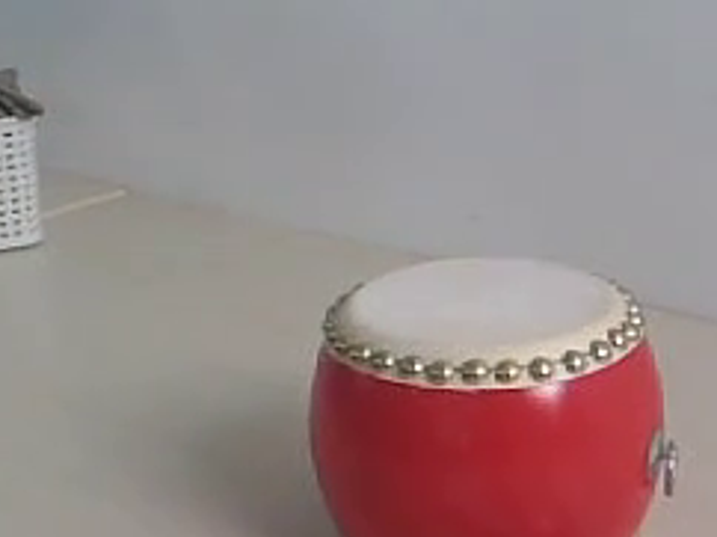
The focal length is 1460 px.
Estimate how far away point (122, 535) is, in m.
0.632
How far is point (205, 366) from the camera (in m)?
0.807
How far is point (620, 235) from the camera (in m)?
0.845
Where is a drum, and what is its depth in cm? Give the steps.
Position in the image: (493, 455)
Opposite edges: (319, 471), (662, 389)
Span in pixels = √((662 − 319)² + (471 − 389)²) = 353 px
Physical span ≈ 13.4 cm
Depth = focal length × physical span / span in pixels = 1460 × 13.4 / 353 = 55.4 cm
